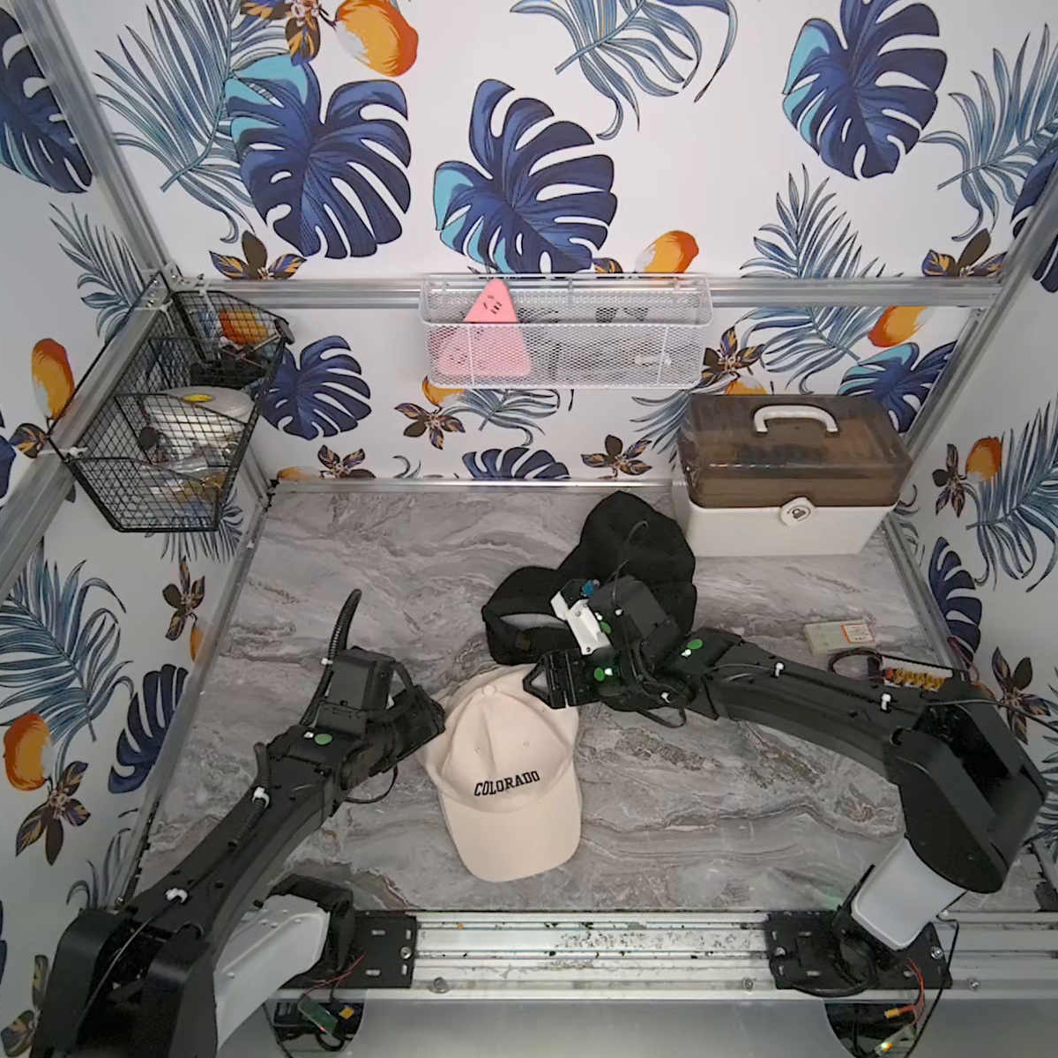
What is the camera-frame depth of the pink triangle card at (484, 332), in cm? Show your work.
Real size ≈ 11.6 cm
Edge pixels: (484, 289), (484, 376)
Apparent size = 376 − 289 = 87 px
Focal length ≈ 660 px
Depth = focal length × real size ÷ apparent size = 660 × 11.6 ÷ 87 = 88.0 cm
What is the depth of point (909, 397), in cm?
112.0
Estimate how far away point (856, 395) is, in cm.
111.2
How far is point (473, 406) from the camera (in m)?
1.146
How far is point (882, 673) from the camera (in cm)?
98.2
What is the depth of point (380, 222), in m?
0.884
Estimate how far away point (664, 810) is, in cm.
86.6
